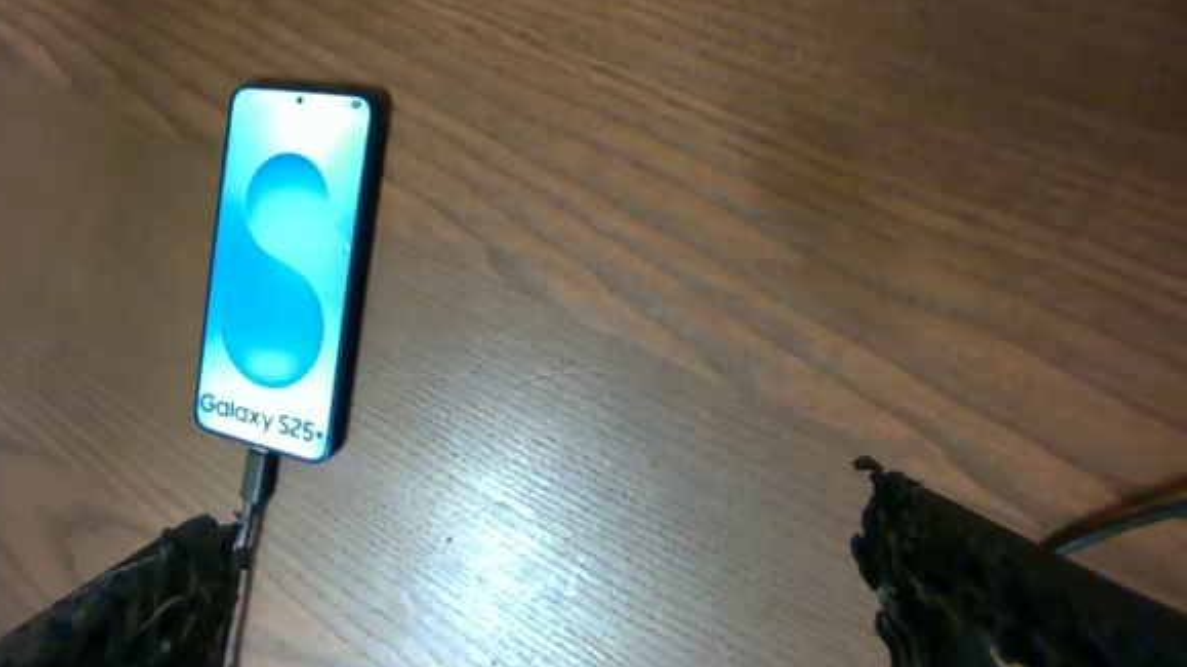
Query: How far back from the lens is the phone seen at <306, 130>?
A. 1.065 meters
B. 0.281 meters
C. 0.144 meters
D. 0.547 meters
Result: B. 0.281 meters
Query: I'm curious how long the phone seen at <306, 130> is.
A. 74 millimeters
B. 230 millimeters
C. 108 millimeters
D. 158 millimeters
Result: D. 158 millimeters
